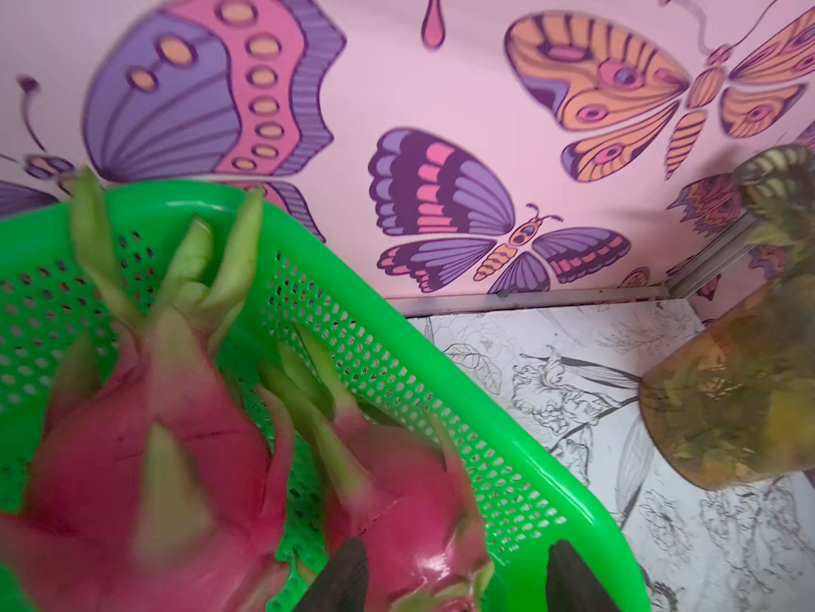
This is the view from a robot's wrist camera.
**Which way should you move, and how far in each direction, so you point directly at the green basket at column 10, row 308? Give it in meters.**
left: 0.212; up: 0.018

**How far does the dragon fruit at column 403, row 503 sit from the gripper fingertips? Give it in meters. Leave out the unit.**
0.104

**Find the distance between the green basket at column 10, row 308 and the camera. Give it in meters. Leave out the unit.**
0.183

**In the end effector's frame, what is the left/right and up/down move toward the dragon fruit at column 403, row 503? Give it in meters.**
left: 0.028; down: 0.066

